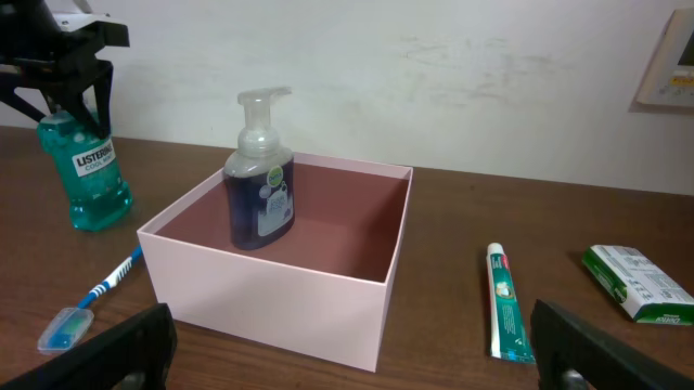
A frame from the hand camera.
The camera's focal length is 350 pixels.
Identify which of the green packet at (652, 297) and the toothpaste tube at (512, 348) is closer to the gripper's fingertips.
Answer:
The toothpaste tube.
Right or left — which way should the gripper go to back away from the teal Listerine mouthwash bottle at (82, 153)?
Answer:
Right.
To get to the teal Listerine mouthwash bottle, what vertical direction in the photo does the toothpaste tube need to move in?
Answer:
Up.
